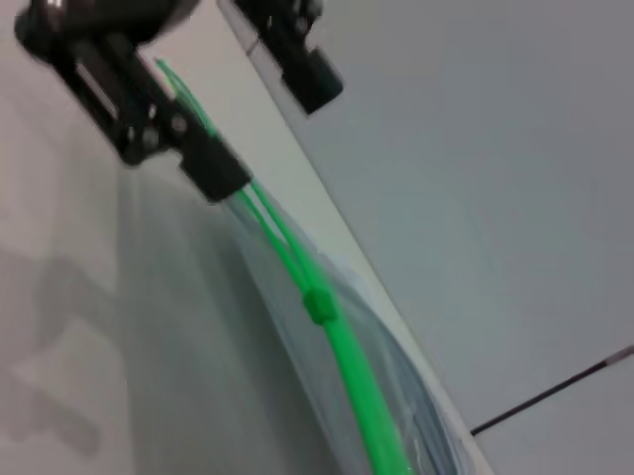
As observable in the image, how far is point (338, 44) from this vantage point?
52.1 cm

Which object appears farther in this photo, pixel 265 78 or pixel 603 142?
pixel 265 78

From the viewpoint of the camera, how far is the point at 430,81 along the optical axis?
469mm

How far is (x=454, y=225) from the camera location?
1.540ft

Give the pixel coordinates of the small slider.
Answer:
(317, 302)

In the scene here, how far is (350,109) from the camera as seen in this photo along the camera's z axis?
0.52 m

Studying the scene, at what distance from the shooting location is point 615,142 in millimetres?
393

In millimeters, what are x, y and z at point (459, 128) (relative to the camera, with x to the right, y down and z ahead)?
(103, -84, 457)

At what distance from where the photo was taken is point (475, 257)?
46.1cm

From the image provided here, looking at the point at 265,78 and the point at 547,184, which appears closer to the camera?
the point at 547,184

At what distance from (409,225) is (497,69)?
5.42 inches

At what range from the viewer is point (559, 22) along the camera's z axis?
40.1cm

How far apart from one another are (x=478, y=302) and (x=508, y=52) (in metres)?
0.18

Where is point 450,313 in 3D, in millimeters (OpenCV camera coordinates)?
(101, 60, 481)

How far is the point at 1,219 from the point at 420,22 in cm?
32.9

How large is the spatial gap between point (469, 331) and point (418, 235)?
0.09m

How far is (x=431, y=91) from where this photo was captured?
46.9cm
